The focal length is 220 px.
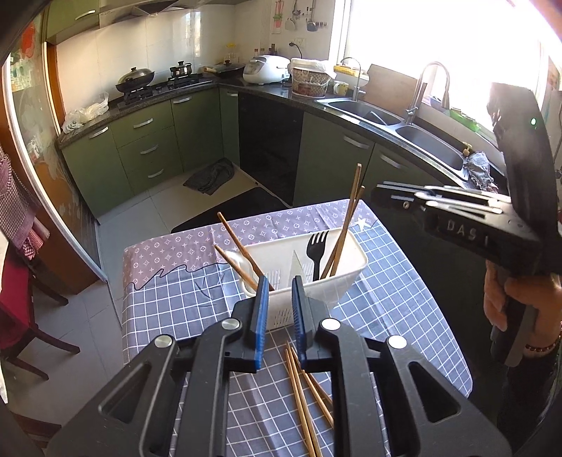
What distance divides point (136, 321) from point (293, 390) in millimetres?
293

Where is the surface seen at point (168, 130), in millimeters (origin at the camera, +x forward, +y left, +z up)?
(1329, 824, 742)

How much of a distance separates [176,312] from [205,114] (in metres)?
1.594

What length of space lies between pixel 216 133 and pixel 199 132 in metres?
0.165

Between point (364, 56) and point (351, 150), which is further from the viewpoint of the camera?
point (364, 56)

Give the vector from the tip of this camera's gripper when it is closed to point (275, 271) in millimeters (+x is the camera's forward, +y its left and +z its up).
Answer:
(144, 5, -18)

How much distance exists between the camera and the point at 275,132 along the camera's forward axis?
46.94 inches

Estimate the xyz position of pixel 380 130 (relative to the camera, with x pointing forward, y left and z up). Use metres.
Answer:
(0.754, -0.419, 0.411)

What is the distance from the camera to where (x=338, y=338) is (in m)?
0.069

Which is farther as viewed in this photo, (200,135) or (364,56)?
(200,135)

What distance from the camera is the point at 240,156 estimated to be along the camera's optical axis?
5.401 ft

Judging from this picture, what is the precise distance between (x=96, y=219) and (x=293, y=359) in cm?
182.9

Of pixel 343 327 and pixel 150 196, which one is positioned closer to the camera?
pixel 343 327

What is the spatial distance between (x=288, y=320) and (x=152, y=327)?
23.8 cm

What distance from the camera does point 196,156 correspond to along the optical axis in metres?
1.676

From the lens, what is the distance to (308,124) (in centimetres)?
97.7

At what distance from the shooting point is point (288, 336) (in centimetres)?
31.9

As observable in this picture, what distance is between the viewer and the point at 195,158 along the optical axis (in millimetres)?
1680

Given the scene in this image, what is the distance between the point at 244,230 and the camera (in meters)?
0.463

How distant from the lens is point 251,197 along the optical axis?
63.22 inches

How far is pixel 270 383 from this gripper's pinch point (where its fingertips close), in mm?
237

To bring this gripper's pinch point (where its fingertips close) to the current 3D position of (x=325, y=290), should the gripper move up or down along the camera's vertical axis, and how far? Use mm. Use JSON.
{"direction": "down", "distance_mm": 34}

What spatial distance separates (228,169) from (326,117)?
1.158 meters

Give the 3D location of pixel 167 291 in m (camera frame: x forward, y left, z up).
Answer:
(0.353, 0.208, -0.115)

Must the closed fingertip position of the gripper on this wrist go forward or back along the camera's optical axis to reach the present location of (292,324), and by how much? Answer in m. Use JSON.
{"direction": "forward", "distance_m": 0.204}

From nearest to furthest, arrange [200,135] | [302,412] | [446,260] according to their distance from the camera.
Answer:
[302,412], [446,260], [200,135]

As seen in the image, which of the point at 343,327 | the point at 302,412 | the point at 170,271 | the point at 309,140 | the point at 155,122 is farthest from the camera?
the point at 155,122
